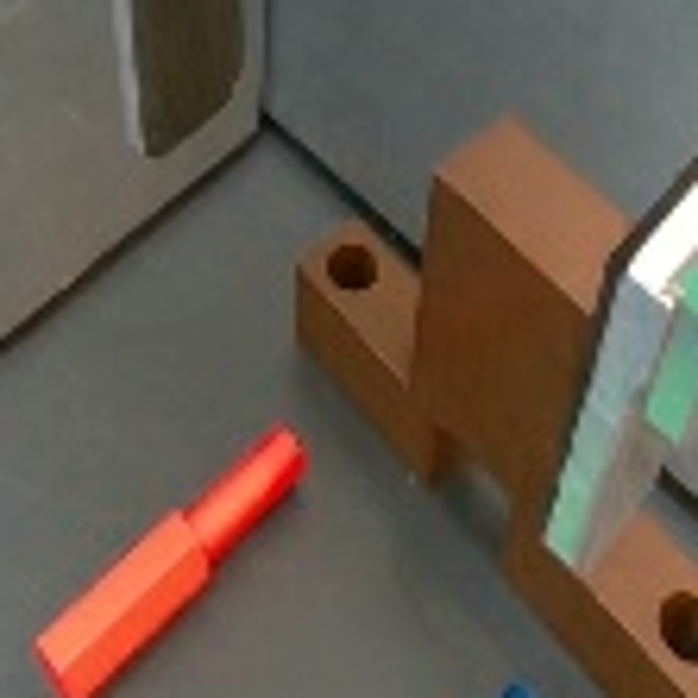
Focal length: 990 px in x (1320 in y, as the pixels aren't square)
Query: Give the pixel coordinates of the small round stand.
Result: I can't find the small round stand in this picture.
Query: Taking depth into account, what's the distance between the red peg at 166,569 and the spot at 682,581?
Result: Estimated: 159 mm.
